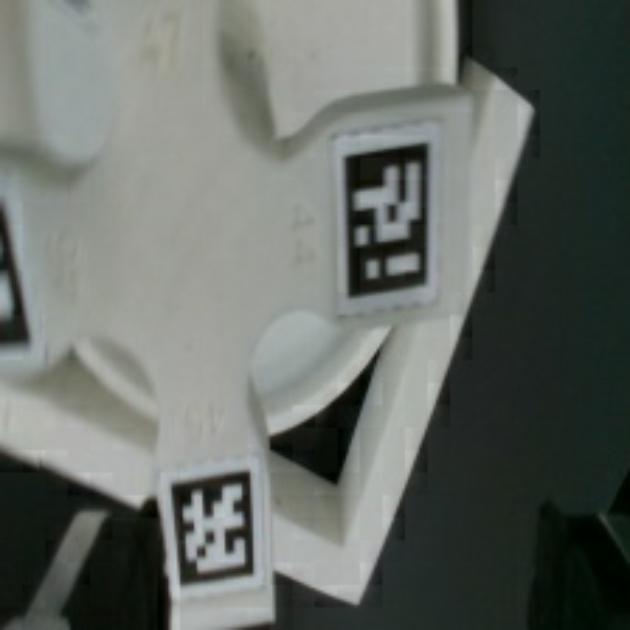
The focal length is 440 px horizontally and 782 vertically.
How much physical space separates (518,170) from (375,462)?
11.2 centimetres

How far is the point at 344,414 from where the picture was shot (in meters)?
0.253

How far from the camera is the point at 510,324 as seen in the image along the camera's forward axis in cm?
25.0

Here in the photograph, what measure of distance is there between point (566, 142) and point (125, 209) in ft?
0.708

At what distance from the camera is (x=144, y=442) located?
219 mm

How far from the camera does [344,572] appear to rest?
0.248m

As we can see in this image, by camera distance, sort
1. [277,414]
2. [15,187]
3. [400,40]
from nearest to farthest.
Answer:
1. [15,187]
2. [400,40]
3. [277,414]

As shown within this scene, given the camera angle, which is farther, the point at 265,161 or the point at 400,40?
the point at 400,40

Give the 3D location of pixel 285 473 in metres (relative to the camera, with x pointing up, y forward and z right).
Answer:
(-0.052, 0.251, -0.019)

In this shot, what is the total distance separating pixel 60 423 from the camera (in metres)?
0.208

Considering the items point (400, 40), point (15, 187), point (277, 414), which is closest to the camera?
point (15, 187)

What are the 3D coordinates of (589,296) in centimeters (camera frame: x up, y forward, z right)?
(0.4, 25.2, 15.2)

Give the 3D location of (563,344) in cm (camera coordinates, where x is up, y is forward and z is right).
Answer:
(-1.1, 25.9, 14.1)

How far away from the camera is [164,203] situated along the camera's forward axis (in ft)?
0.319

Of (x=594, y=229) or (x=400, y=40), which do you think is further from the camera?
(x=594, y=229)

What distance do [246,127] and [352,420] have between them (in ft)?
0.566

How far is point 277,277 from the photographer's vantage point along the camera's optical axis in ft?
0.343

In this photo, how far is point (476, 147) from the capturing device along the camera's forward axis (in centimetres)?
19.6

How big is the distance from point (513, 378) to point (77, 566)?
24.3cm

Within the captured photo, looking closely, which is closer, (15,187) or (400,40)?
(15,187)

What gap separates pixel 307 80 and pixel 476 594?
8.83 inches

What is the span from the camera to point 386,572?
28.7cm
